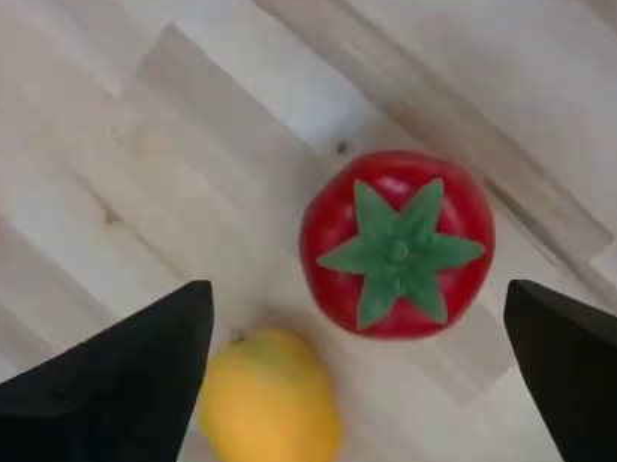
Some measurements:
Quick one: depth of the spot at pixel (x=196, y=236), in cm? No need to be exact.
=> 24
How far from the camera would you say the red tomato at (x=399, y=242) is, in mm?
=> 155
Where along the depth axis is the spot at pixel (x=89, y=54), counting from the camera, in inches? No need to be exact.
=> 9
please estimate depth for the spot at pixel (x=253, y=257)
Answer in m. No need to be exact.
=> 0.24
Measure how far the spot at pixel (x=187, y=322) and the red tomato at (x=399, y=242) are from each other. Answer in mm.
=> 83
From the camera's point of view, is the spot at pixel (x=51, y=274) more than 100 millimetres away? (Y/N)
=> Y
